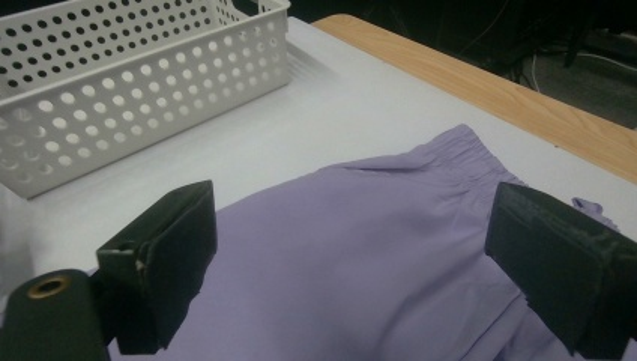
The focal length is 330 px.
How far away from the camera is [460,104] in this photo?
31.6 centimetres

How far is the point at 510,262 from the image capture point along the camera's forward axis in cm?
8.2

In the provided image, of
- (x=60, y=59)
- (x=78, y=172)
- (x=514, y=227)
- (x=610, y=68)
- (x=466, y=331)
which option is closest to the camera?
(x=514, y=227)

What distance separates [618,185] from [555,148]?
0.05m

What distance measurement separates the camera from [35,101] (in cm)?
23.2

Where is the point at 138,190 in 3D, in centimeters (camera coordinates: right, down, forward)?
(-14.8, 0.9, 26.9)

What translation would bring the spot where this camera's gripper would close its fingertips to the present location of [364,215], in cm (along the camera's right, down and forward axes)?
(2.4, 1.9, 11.7)

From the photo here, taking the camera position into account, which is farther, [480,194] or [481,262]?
[480,194]

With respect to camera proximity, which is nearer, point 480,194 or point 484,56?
point 480,194

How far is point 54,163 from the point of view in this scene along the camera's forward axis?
0.864ft

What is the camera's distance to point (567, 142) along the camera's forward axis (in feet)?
0.98

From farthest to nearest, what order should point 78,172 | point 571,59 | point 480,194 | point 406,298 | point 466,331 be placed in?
point 571,59
point 78,172
point 480,194
point 406,298
point 466,331

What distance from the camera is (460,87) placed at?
37.1cm

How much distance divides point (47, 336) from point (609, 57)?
2023 millimetres

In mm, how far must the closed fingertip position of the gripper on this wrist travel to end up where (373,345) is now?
107

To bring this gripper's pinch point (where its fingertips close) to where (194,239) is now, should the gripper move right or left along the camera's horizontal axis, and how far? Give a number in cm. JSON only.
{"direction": "left", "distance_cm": 3.8}

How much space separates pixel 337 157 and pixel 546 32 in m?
1.68

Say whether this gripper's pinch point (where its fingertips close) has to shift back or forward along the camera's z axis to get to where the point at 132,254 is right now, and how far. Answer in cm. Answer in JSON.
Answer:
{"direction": "back", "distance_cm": 5.3}

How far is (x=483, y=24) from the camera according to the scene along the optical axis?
1.27 metres

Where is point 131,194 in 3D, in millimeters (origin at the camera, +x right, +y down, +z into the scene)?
(-153, 12, 266)

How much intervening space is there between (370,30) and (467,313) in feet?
1.41

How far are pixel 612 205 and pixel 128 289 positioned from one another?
11.46 inches

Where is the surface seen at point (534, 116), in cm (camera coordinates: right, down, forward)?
(21.9, -6.4, 32.8)

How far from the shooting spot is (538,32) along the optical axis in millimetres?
1422

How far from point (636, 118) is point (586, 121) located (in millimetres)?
1276

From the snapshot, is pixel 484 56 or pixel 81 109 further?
pixel 484 56

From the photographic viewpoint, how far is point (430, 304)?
0.623 ft
